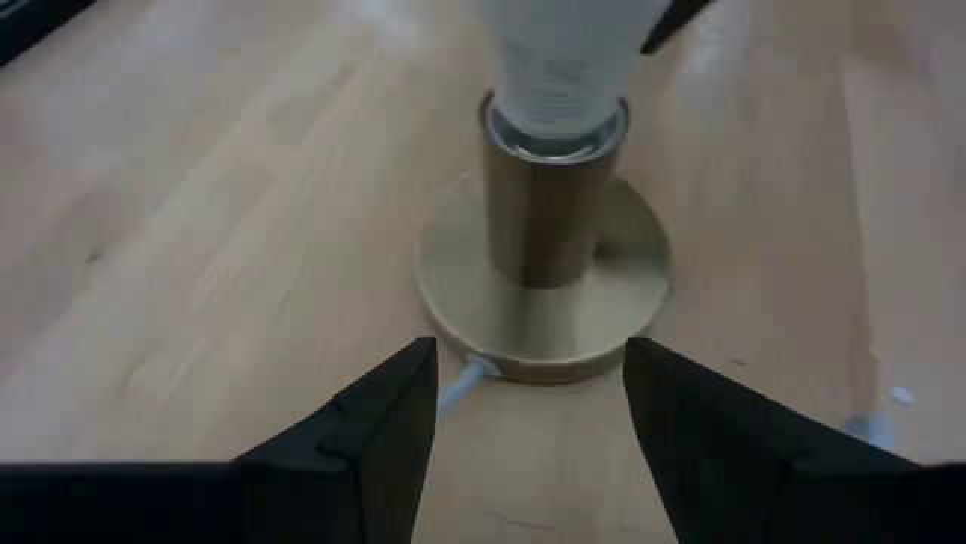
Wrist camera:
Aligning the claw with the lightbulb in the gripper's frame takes 0.007 m right and 0.057 m up.
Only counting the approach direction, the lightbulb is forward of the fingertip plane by 0.033 m.
